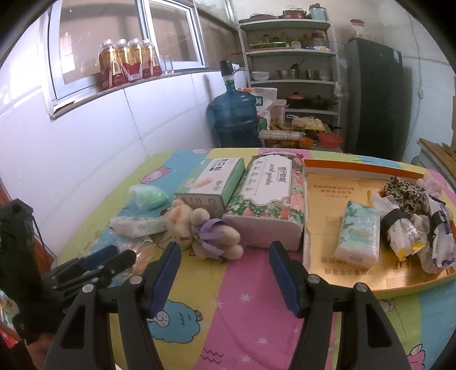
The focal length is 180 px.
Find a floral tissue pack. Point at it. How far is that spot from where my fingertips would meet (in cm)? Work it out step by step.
Where the fingertips would meet: pixel (227, 247), depth ≈ 12.9 cm
Floral tissue pack: pixel (268, 199), depth ≈ 17.9 cm
Ahead = object depth - fingertip depth = 17.9 - 12.9 = 5.0 cm
Right of the fingertips ≈ 4.3 cm
Down from the fingertips ≈ -3.6 cm
Straight-line distance = √(ahead² + right² + down²) = √(5.0² + 4.3² + (-3.6)²) = 7.5 cm
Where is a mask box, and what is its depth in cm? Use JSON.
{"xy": [211, 182], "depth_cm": 20.8}
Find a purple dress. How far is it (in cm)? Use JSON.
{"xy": [205, 233], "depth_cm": 17.2}
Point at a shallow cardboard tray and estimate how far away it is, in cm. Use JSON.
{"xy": [322, 182], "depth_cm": 26.6}
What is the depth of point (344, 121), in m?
1.563
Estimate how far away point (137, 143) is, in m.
0.503
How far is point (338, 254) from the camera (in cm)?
15.2
